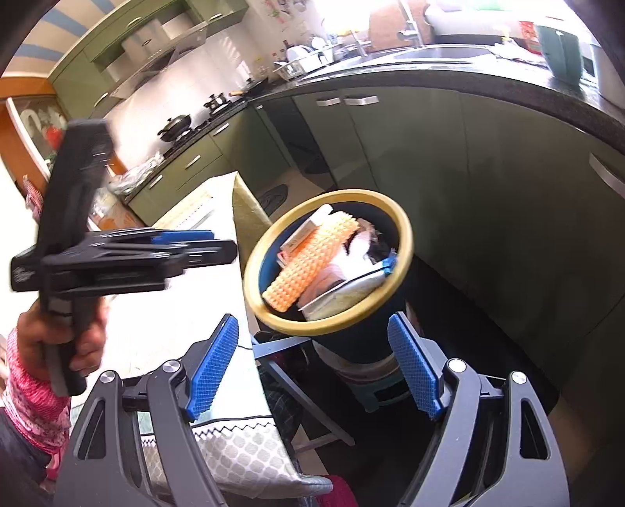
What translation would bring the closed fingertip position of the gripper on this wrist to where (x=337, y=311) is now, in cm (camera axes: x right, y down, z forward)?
(2.5, 1.8, 11.0)

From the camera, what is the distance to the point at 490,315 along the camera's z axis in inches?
23.33

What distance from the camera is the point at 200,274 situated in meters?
0.301

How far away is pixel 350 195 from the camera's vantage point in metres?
0.341

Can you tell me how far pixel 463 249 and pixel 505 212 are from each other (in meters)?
0.231

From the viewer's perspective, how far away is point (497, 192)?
331 mm

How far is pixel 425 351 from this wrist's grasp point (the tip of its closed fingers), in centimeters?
6.6

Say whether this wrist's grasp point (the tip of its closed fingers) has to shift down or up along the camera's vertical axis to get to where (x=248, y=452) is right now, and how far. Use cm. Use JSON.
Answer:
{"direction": "down", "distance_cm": 11.2}

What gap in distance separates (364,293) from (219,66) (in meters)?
2.352

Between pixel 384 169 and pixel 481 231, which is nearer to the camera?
pixel 481 231

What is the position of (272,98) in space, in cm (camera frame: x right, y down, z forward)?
(-19.4, -80.8, 102.0)

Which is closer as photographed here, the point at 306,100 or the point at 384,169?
the point at 384,169

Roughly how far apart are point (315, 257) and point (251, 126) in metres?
1.698

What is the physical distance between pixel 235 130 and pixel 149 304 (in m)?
1.621

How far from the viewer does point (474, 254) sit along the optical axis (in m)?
0.518

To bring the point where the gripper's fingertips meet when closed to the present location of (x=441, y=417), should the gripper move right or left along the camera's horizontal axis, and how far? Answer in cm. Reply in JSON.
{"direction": "right", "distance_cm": 4.0}

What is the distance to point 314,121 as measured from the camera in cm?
85.1

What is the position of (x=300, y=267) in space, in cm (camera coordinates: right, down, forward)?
(-1.1, 1.0, 26.4)

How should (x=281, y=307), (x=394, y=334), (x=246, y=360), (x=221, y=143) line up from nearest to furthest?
(x=394, y=334), (x=246, y=360), (x=281, y=307), (x=221, y=143)

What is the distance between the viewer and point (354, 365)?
0.410m

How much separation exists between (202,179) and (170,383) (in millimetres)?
1883

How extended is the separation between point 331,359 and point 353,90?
2.065ft

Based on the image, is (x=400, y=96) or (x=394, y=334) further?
(x=400, y=96)

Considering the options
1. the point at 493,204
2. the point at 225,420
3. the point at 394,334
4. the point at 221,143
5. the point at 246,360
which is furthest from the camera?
the point at 221,143

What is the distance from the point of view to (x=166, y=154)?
163.5 cm

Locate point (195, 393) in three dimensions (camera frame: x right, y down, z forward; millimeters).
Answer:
(-38, 45, 63)

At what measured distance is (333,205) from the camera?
0.362 meters
